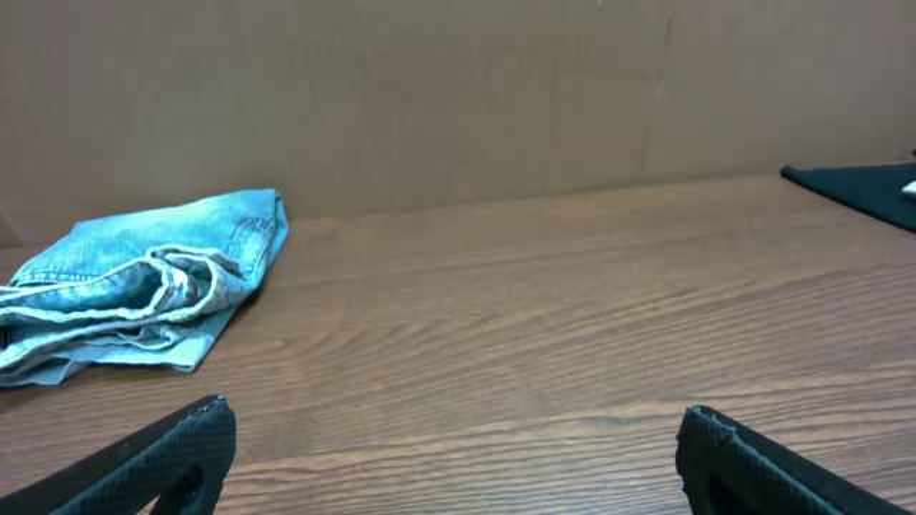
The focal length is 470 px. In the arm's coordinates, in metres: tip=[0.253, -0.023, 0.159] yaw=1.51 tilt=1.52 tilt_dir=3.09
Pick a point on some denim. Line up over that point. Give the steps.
Denim: pixel (125, 298)
Spot straight below the gripper: below the picture
Error right in the picture ≈ -0.261 m
Error up in the picture ≈ 0.227 m
Picture right, in the arm's axes = (cos(yaw), sin(yaw)) = (cos(1.51), sin(1.51)) = (0.061, 0.998)
Picture up, in the arm's axes = (-sin(yaw), cos(yaw)) = (-0.998, 0.061)
Move = error right × picture right + error up × picture up = -0.261 × (0.061, 0.998) + 0.227 × (-0.998, 0.061) = (-0.242, -0.247) m
Target = tip + move = (0.253, -0.023) + (-0.242, -0.247) = (0.011, -0.270) m
Length of the move = √((-0.242)² + (-0.247)²) = 0.346 m
Already lined up (within 0.02 m)? 0.346 ≥ 0.02, so no
